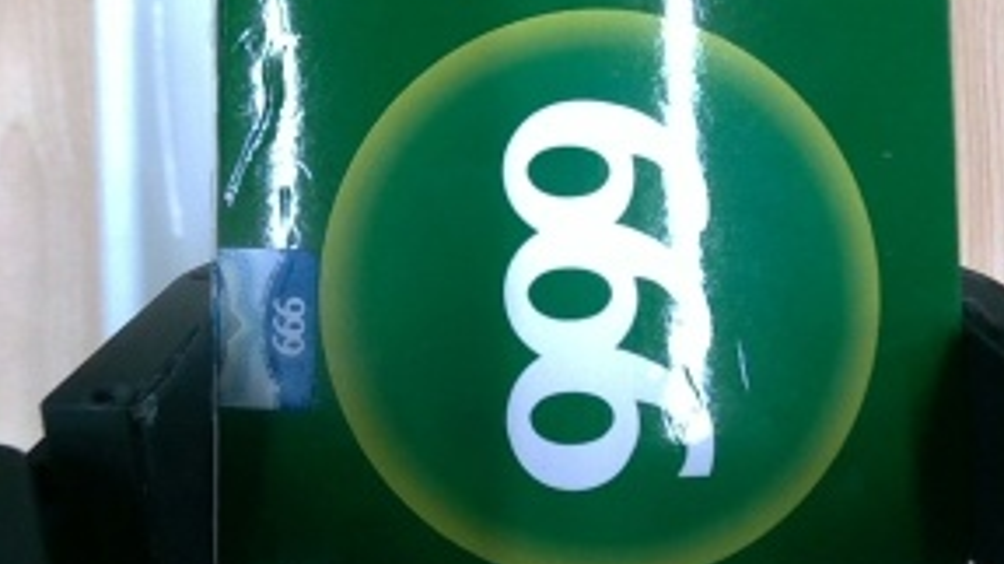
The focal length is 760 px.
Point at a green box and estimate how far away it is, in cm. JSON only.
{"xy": [592, 453], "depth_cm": 7.6}
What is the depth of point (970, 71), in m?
0.329
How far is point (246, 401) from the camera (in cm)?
7.6
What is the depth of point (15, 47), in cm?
27.2
